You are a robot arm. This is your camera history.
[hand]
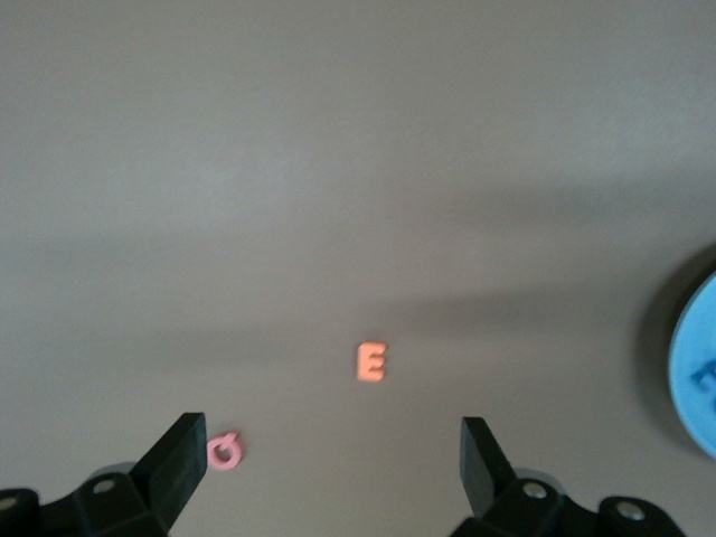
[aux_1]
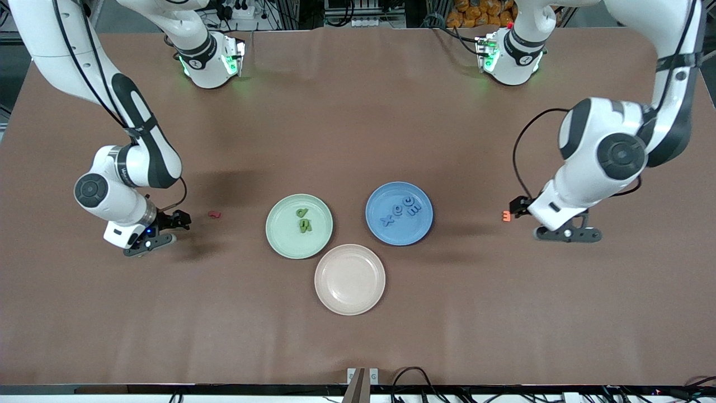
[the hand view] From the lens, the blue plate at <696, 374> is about 34.0 centimeters away.
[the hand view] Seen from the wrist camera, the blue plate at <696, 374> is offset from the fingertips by 27.5 centimeters right.
